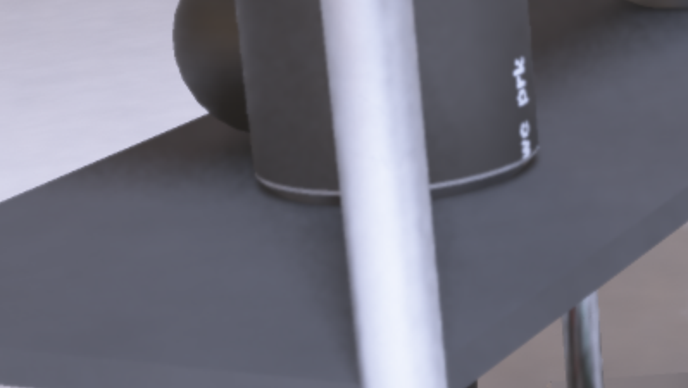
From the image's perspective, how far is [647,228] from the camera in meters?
0.495

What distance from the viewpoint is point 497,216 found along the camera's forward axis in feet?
1.663

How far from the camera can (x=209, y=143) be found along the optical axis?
2.014 feet

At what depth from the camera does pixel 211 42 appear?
1.929ft

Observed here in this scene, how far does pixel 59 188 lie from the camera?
0.579 meters

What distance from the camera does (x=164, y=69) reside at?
1.963 metres

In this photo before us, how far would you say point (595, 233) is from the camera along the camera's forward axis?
484 mm
